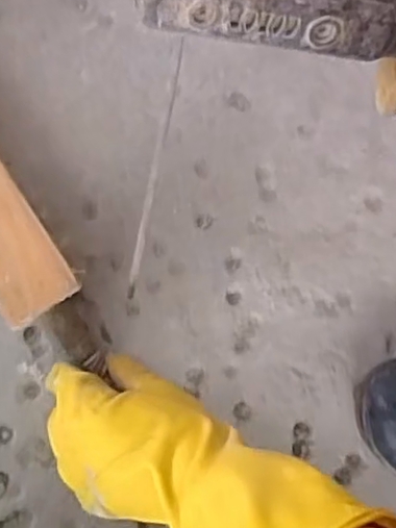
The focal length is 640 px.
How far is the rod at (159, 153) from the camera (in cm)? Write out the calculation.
Endpoints: (183, 37), (127, 300)
Actual size ≈ 17.5 cm
Size in the image = √((183 - 127)² + (300 - 37)²) = 269 px
Distance = focal length · actual size / size in the image = 640 · 17.5 / 269 = 41.6 cm
